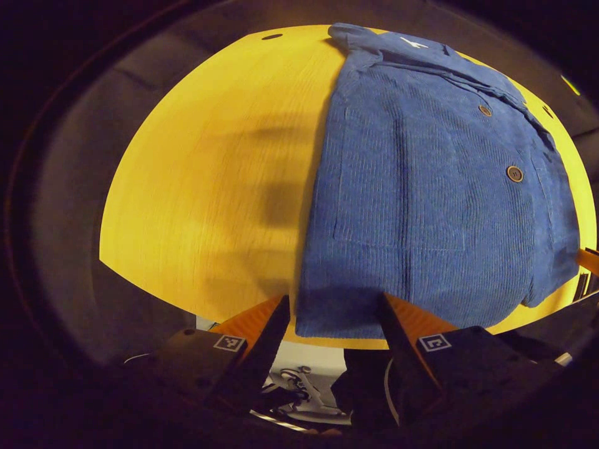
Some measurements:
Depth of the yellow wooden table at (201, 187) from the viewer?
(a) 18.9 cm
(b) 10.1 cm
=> a
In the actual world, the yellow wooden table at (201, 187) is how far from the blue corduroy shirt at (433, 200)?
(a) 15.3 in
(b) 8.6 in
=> b
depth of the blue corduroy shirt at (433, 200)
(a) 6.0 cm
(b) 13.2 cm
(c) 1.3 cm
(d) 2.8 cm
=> b
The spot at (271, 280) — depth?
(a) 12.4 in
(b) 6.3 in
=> b
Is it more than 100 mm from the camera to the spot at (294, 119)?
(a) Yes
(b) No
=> a
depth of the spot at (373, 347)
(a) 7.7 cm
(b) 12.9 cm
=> b
